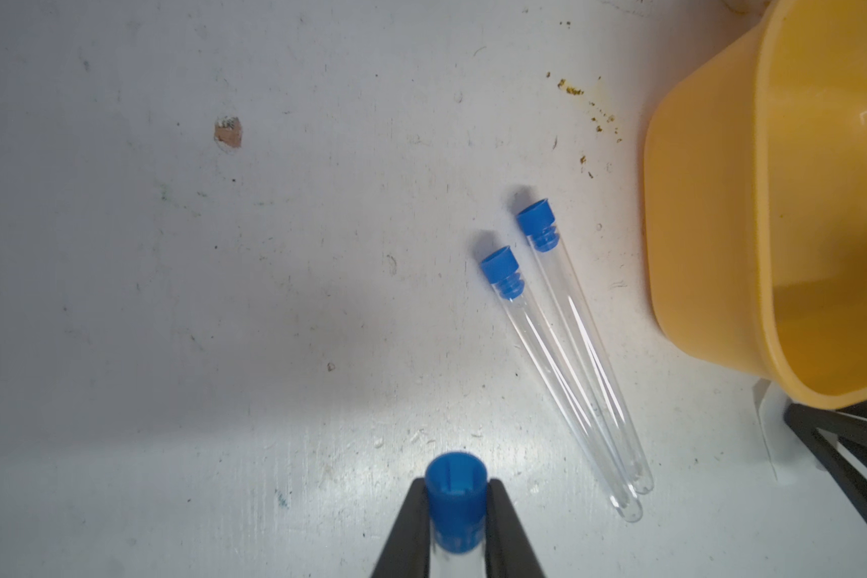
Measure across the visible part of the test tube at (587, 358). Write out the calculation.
Real span ≈ 16.6 cm
Endpoints: (529, 207), (639, 493)
Apparent span = sqrt((639 - 529)^2 + (493 - 207)^2) = 306 px
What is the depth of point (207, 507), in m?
0.136
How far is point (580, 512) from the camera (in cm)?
18.7
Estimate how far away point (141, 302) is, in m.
0.127
